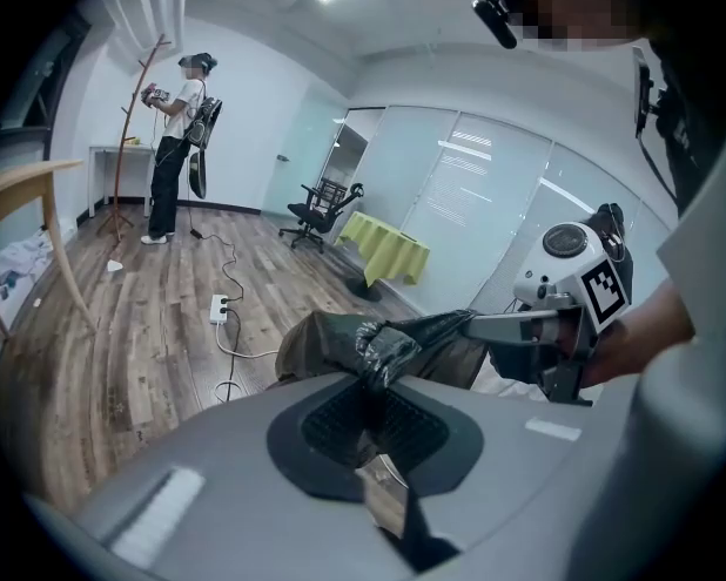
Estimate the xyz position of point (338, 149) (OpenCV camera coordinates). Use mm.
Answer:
(-477, -2748, 2887)

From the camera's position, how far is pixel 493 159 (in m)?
1.373

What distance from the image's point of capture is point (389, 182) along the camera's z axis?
216.6cm

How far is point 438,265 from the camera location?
1.922 m

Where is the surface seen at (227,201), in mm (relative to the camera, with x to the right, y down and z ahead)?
(-2107, -1371, 2178)

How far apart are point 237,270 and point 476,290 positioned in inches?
89.61

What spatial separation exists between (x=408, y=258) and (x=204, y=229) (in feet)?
7.146

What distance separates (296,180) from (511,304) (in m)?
3.637

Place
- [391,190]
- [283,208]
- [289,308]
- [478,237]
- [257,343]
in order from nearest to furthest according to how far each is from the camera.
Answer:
[257,343], [289,308], [478,237], [391,190], [283,208]

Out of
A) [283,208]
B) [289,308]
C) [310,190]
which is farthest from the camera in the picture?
[283,208]

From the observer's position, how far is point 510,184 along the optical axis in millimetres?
1337

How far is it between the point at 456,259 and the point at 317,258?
1.644m

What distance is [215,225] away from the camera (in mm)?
1706

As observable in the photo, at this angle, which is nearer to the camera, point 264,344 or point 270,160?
point 264,344

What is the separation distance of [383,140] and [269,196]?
205.1cm

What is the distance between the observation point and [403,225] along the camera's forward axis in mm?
2129

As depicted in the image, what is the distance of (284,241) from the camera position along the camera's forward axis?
2.224 metres

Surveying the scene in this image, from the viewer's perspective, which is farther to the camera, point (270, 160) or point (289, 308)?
point (270, 160)

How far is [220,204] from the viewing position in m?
2.123

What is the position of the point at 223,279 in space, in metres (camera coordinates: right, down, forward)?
(-1.025, -0.073, 1.115)

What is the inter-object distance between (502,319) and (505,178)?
215.4 centimetres

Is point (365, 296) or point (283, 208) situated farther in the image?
point (283, 208)

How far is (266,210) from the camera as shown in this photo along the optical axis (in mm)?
2717
